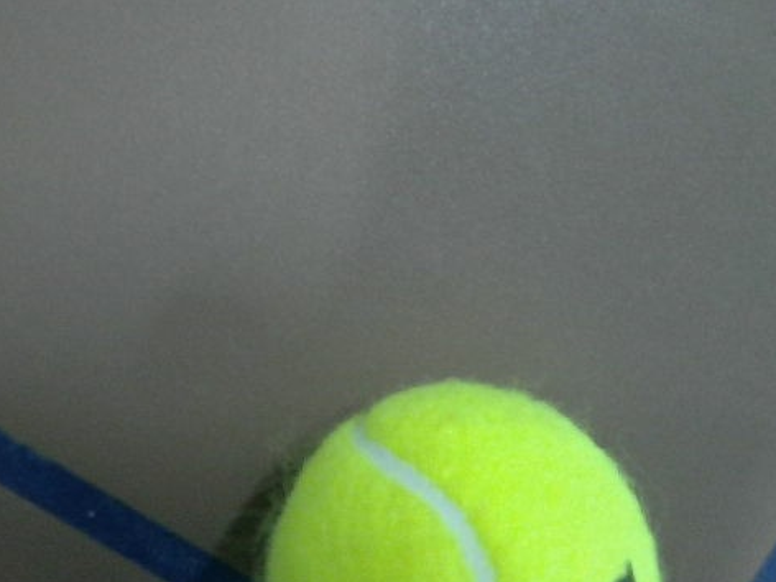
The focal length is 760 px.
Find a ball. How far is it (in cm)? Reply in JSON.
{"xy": [457, 505], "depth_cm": 11.2}
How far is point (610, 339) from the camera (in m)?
0.170
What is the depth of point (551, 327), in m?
0.168
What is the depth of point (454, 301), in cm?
16.6
